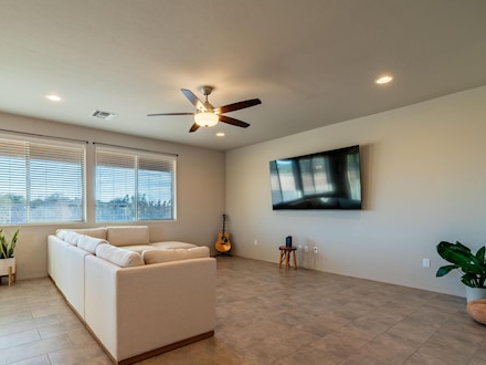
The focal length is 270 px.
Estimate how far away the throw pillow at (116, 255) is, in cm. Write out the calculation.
Edges: (95, 249), (143, 264)
True size ~ 41.0 cm
Size in pixels = sqrt((143 - 95)**2 + (264 - 249)**2) = 50 px
Distance = focal length * true size / size in pixels = 270 * 41.0 / 50 = 221.4 cm
